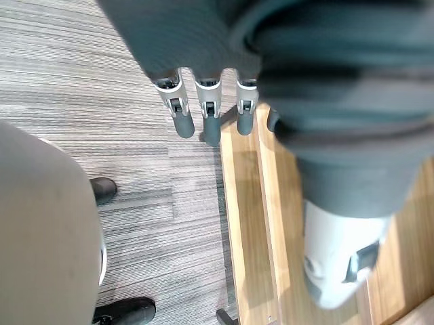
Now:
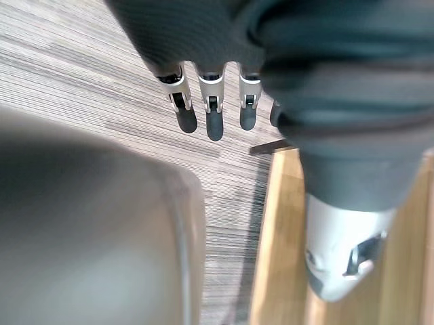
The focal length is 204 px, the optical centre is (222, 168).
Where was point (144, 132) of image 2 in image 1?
[78, 150]
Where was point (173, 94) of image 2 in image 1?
on the gripper
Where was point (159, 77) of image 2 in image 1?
on the gripper
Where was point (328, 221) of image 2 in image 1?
on the gripper
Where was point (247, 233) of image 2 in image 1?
[219, 218]
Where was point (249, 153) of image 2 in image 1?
[200, 140]
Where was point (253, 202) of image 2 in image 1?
[217, 186]
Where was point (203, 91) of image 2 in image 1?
moved
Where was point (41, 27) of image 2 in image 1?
out of view
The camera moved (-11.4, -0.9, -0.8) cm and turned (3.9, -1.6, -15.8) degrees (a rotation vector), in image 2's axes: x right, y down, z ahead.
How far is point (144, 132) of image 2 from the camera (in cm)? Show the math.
Match in image 1: (78, 150)
Lens distortion: small
Corrected for the turn = (78, 150) rotated by (-3.9, 1.6, 15.8) degrees = (96, 127)
Disparity in x = 96 - 144 = -48 px
Pixels from centre = 96 - 222 = -126 px
Depth = (focal length · move right - pixels from centre · move ahead) / disparity = (204 · (-11.4) - (-126) · (-0.8)) / (-48) = (-2325.6 - 100.8) / (-48) = -2426.4 / (-48) = 50.6 cm
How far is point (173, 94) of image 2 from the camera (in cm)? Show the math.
Match in image 1: it moves with the camera, so can't triangulate
Depth by eye ≈ 14.6 cm
